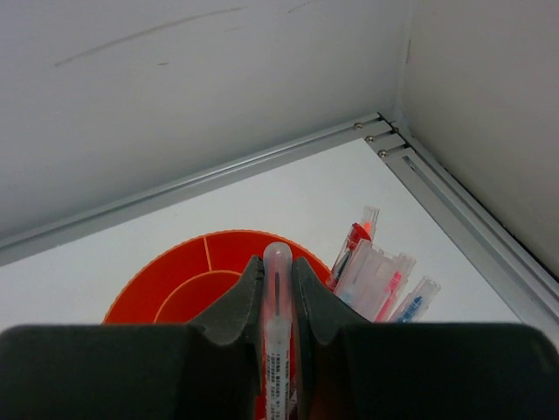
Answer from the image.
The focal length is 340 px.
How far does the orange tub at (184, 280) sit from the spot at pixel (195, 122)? 22.1cm
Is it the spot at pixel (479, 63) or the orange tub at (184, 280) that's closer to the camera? the orange tub at (184, 280)
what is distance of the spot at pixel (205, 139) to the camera 40.8cm
